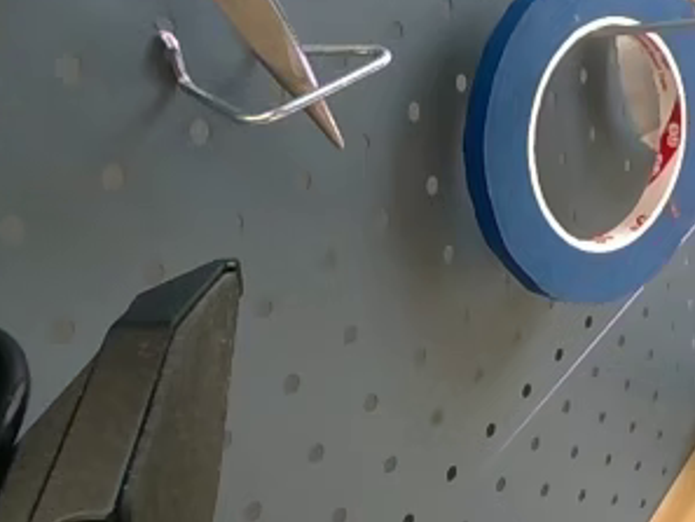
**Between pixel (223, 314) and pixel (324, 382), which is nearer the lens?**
Pixel (223, 314).

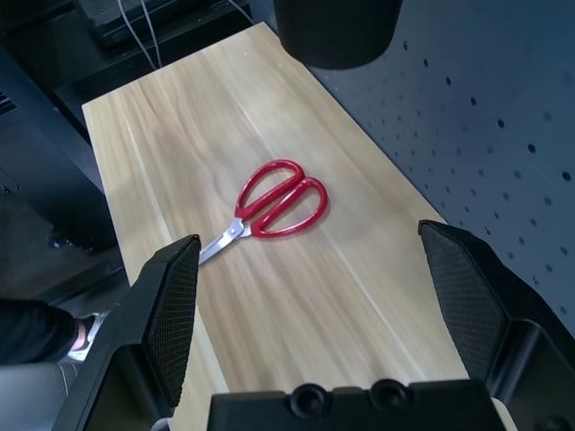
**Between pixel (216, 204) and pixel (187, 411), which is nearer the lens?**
Pixel (187, 411).

